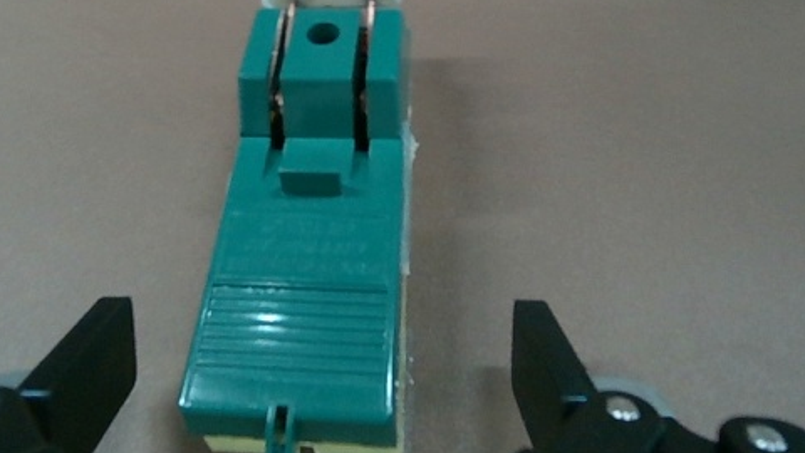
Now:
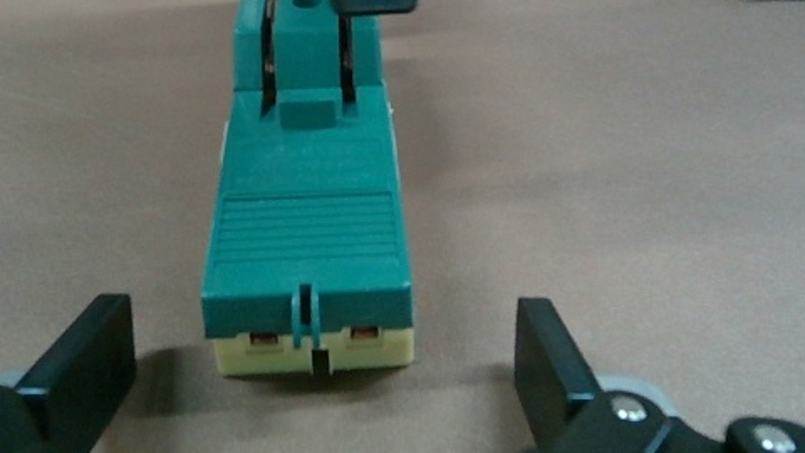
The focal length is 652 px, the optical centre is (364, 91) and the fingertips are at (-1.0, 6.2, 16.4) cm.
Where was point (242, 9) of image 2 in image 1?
[251, 42]
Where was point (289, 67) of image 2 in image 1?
[296, 117]
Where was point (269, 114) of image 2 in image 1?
[274, 167]
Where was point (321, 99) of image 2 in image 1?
[323, 170]
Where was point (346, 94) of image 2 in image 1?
[359, 145]
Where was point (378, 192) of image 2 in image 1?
[373, 288]
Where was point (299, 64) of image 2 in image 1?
[307, 113]
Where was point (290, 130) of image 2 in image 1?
[292, 196]
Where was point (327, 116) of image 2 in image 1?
[332, 185]
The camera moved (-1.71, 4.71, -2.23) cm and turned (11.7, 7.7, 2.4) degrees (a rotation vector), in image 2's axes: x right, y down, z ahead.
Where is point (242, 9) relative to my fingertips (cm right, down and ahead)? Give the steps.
Match in image 1: (251, 42)
Lens distortion: small
With the camera's turn undone = (251, 42) rotated by (-11.7, -7.7, -2.4) degrees = (158, 183)
Parallax in y = 183 - 9 = 174 px
Pixels from centre = 183 - 91 = 92 px
Depth = (focal length * move down - pixels from centre * move ahead) / parallax = (652 * 4.71 - 92 * (-2.23)) / 174 = (3070.92 - (-205.16)) / 174 = 3276.08 / 174 = 18.8 cm
Right of the camera = (x - centre x) * depth / focal length = (242 - 364) * 18.8 / 652 = -3.5 cm
Down from the camera = (y - centre y) * depth / focal length = (9 - 91) * 18.8 / 652 = -2.4 cm
Offset = (right, down, depth) - fingertips = (-3.5, -2.4, 18.8) - (-1.0, 6.2, 16.4) = (-2.5, -8.6, 2.4) cm
Between the fingers? no
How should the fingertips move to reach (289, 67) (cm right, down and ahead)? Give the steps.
Match in image 1: (296, 117)
Lens distortion: small
With the camera's turn undone = (296, 117) rotated by (-11.7, -7.7, -2.4) degrees = (206, 261)
Parallax in y = 261 - 67 = 194 px
Pixels from centre = 261 - 91 = 170 px
Depth = (focal length * move down - pixels from centre * move ahead) / parallax = (652 * 4.71 - 170 * (-2.23)) / 194 = (3070.92 - (-379.1)) / 194 = 3450.02 / 194 = 17.8 cm
Right of the camera = (x - centre x) * depth / focal length = (289 - 364) * 17.8 / 652 = -2.0 cm
Down from the camera = (y - centre y) * depth / focal length = (67 - 91) * 17.8 / 652 = -0.7 cm
Offset = (right, down, depth) - fingertips = (-2.0, -0.7, 17.8) - (-1.0, 6.2, 16.4) = (-1.0, -6.9, 1.4) cm
Between the fingers? no
